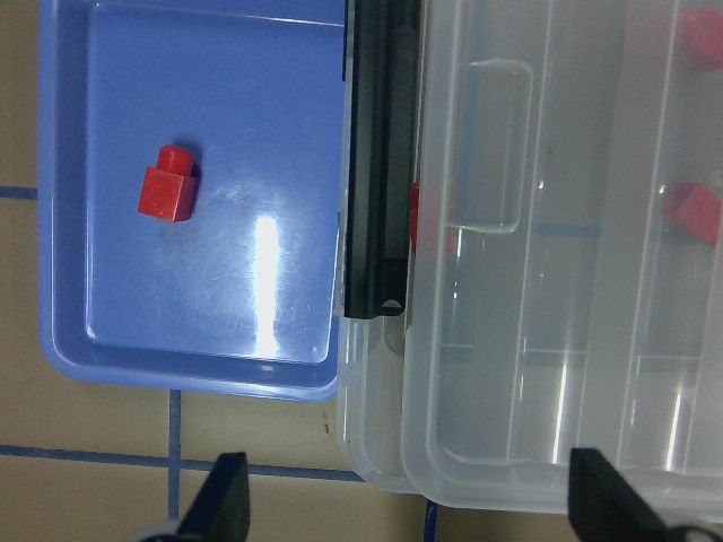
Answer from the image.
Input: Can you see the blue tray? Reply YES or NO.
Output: YES
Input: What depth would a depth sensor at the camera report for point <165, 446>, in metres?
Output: 0.478
